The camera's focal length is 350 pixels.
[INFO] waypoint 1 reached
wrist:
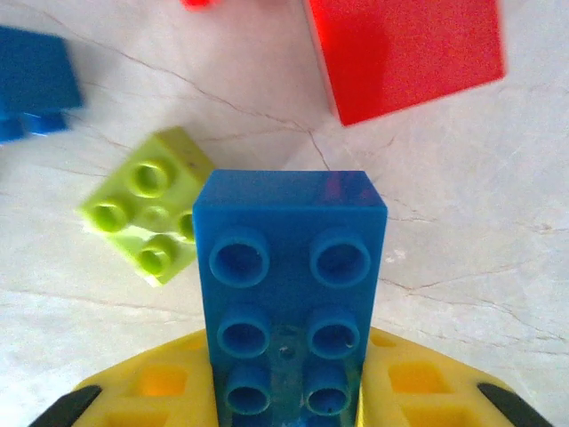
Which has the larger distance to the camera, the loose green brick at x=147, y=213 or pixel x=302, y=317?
the loose green brick at x=147, y=213
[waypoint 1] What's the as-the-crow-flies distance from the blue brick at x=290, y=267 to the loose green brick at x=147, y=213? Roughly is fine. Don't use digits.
forty-nine millimetres
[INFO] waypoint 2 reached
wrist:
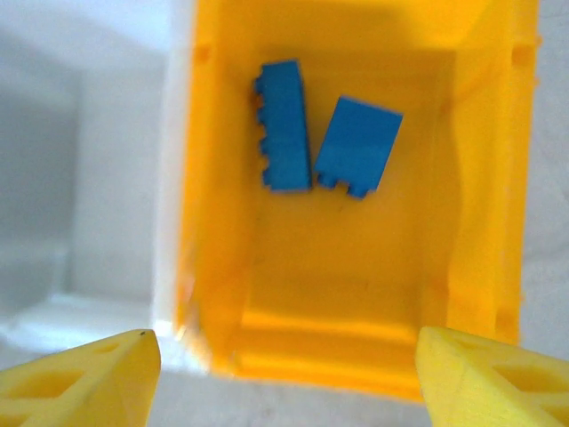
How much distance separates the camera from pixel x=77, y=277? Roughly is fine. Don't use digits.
two hundred twenty-seven millimetres
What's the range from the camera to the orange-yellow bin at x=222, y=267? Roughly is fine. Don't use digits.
one hundred fifty-six millimetres
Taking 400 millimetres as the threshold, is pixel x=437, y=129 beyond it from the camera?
no
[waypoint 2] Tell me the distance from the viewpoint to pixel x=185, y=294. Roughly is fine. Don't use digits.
one hundred thirty-two millimetres
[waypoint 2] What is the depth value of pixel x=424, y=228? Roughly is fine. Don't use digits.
one hundred ninety-two millimetres
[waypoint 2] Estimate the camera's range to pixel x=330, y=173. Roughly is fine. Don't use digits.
one hundred sixty-seven millimetres
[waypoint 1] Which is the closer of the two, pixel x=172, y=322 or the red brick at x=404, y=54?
the red brick at x=404, y=54
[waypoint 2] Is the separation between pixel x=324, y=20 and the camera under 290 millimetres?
yes
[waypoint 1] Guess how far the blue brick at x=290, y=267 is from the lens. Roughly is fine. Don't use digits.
sixty-two millimetres
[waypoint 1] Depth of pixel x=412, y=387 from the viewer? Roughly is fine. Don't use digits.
sixty-eight millimetres
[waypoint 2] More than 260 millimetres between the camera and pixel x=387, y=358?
no
